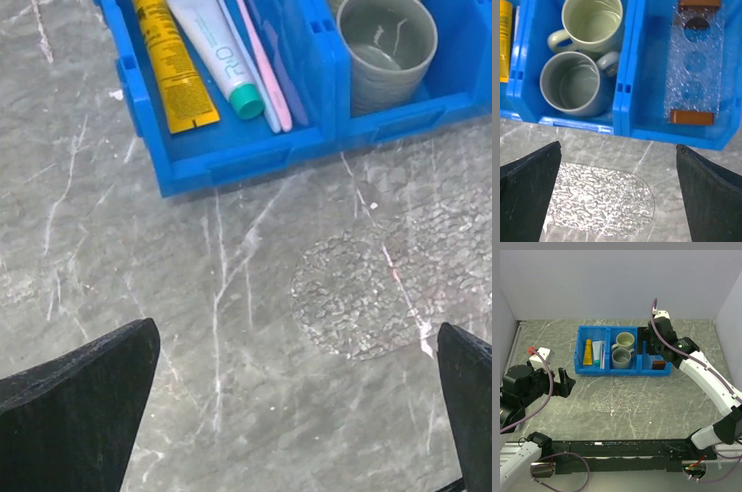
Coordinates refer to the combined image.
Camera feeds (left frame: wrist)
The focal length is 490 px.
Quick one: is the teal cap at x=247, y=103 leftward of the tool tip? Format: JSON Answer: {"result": true}
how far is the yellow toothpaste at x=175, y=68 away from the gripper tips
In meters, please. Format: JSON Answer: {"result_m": 0.380}
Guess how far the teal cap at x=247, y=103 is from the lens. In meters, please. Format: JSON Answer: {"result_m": 0.438}
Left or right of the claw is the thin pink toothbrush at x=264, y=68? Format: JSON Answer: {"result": "left"}
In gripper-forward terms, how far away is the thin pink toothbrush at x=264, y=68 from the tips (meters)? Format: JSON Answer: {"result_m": 0.368}
